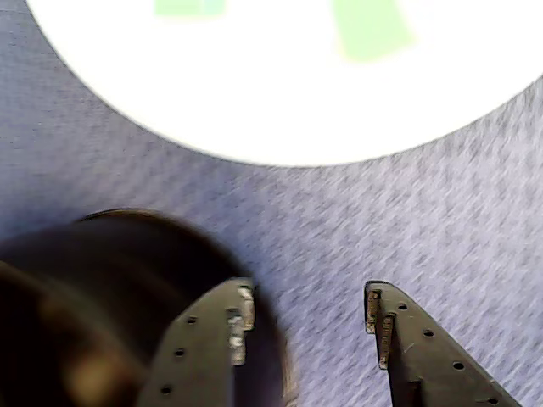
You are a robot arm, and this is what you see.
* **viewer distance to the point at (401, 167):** 16.9 cm
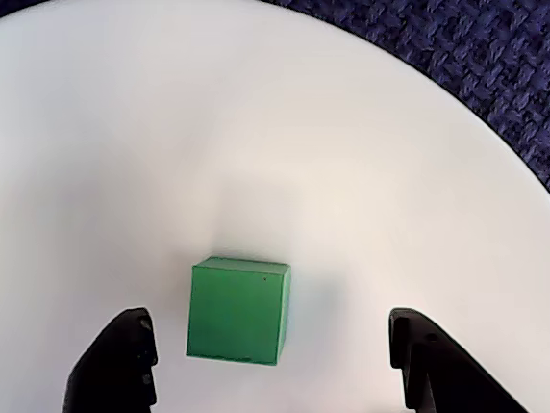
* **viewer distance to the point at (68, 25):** 12.8 cm
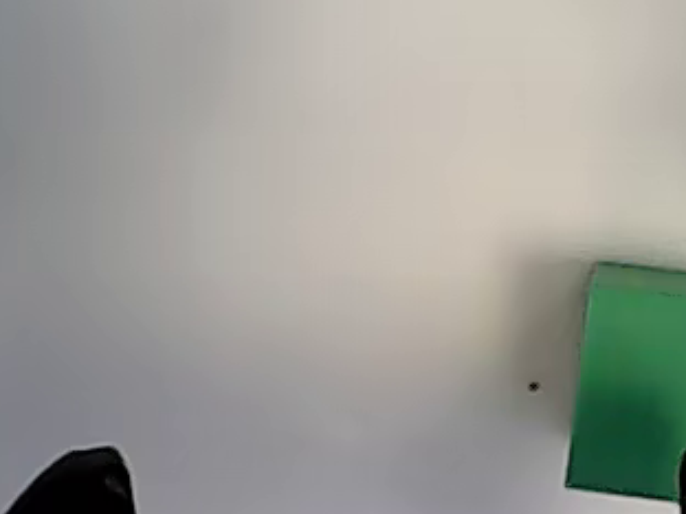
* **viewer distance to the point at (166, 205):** 13.7 cm
